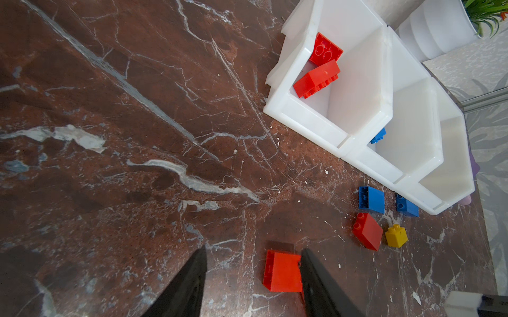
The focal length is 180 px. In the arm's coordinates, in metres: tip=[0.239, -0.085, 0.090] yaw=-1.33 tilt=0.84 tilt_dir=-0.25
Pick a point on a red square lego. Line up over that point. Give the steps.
Red square lego: pixel (283, 276)
Where the gripper would land: (209, 237)
Gap right in the picture ~ 0.071 m
Gap up in the picture ~ -0.037 m
Picture right, in the arm's axes = (cos(yaw), sin(yaw)) = (cos(-1.33), sin(-1.33)) = (0.238, -0.971)
Picture up, in the arm's axes = (-sin(yaw), cos(yaw)) = (0.971, 0.238)
Move = gap right * picture right + gap up * picture up = 0.071 * (0.238, -0.971) + (-0.037) * (0.971, 0.238) = (-0.019, -0.078) m
Goal = tip + move = (0.239, -0.085) + (-0.019, -0.078) = (0.220, -0.163) m
Distance to move = sqrt((-0.019)**2 + (-0.078)**2) = 0.080 m
Lined up before moving (within 0.02 m)? 0.080 >= 0.02, so no
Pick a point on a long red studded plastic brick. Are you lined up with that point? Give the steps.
Long red studded plastic brick: pixel (320, 77)
Where the gripper would land: (209, 237)
Gap right in the picture ~ 0.124 m
Gap up in the picture ~ 0.178 m
Picture right, in the arm's axes = (cos(yaw), sin(yaw)) = (cos(-1.33), sin(-1.33)) = (0.238, -0.971)
Picture up, in the arm's axes = (-sin(yaw), cos(yaw)) = (0.971, 0.238)
Move = gap right * picture right + gap up * picture up = 0.124 * (0.238, -0.971) + 0.178 * (0.971, 0.238) = (0.202, -0.078) m
Goal = tip + move = (0.239, -0.085) + (0.202, -0.078) = (0.441, -0.163) m
Distance to move = sqrt(0.202**2 + (-0.078)**2) = 0.217 m
Lined up (within 0.02 m)? 0.217 >= 0.02, so no
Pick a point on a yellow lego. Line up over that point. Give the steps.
Yellow lego: pixel (395, 234)
Where the gripper would land: (209, 237)
Gap right in the picture ~ 0.284 m
Gap up in the picture ~ -0.015 m
Picture right, in the arm's axes = (cos(yaw), sin(yaw)) = (cos(-1.33), sin(-1.33)) = (0.238, -0.971)
Picture up, in the arm's axes = (-sin(yaw), cos(yaw)) = (0.971, 0.238)
Move = gap right * picture right + gap up * picture up = 0.284 * (0.238, -0.971) + (-0.015) * (0.971, 0.238) = (0.053, -0.279) m
Goal = tip + move = (0.239, -0.085) + (0.053, -0.279) = (0.292, -0.364) m
Distance to move = sqrt(0.053**2 + (-0.279)**2) = 0.284 m
Lined up before moving (within 0.02 m)? 0.284 >= 0.02, so no
